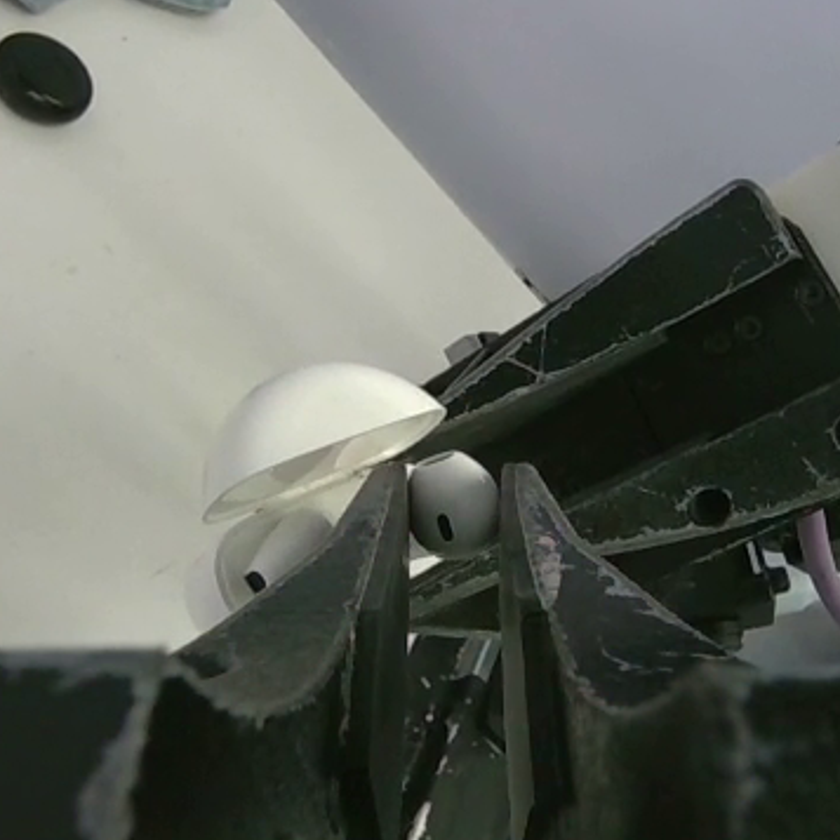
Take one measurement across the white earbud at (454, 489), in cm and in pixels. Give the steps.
Actual size ≈ 1.6 cm
Edge pixels: (454, 452), (454, 556)
Apparent size = 556 - 452 = 104 px
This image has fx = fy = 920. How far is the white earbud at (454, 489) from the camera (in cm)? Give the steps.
Depth = focal length × actual size / apparent size = 920 × 1.6 / 104 = 14.2 cm
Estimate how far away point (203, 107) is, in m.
0.550
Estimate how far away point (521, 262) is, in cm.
78.4
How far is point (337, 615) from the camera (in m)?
0.087
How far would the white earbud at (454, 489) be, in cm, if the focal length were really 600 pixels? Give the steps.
Depth = focal length × actual size / apparent size = 600 × 1.6 / 104 = 9.2 cm
